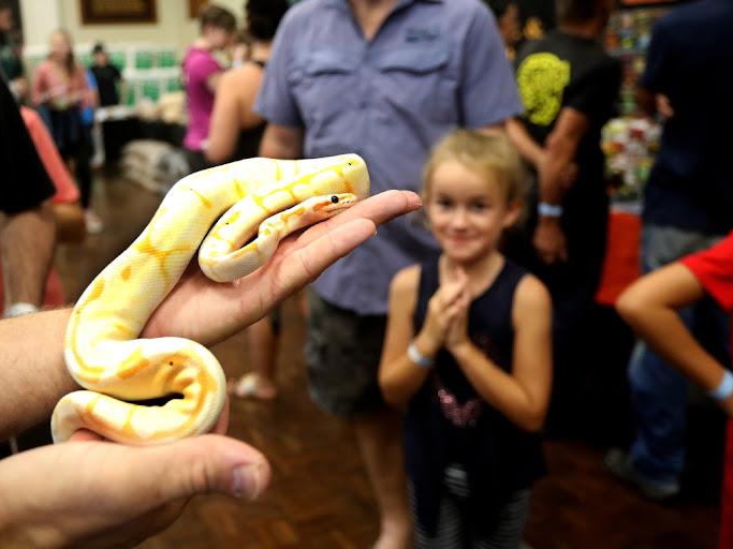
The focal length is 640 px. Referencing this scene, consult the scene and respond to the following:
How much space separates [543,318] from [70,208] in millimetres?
1630

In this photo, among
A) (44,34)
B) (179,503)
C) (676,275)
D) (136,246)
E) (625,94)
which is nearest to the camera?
(179,503)

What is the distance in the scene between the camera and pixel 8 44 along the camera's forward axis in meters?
6.69

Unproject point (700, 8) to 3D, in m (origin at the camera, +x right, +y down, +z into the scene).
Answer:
(1.09, -0.87, 2.12)

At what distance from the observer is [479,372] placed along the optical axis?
1425mm

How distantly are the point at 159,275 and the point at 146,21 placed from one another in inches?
473

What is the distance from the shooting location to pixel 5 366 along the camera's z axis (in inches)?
35.3

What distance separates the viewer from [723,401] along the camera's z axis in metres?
1.35

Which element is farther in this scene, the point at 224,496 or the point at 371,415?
the point at 224,496

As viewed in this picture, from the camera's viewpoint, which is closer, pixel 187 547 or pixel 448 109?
pixel 448 109

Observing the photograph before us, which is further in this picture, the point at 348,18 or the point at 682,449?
the point at 682,449

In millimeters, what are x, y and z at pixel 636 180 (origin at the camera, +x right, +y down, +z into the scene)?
(1403, -487, 3362)

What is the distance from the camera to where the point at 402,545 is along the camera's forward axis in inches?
78.2

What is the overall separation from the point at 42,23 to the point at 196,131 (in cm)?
881

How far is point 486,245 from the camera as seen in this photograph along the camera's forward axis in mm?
1526

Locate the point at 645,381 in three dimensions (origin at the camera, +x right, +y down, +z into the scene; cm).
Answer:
(102, 39, 236)

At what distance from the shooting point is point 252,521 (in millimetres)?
2199

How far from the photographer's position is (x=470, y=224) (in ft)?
4.90

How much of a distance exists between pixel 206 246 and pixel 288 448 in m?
1.91

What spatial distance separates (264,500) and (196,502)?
0.24 m

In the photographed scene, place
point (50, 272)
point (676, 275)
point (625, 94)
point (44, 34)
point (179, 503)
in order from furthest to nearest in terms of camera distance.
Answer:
point (44, 34), point (625, 94), point (50, 272), point (676, 275), point (179, 503)

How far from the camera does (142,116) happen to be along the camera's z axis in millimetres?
10216

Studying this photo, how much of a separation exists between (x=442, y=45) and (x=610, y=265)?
1.73 m
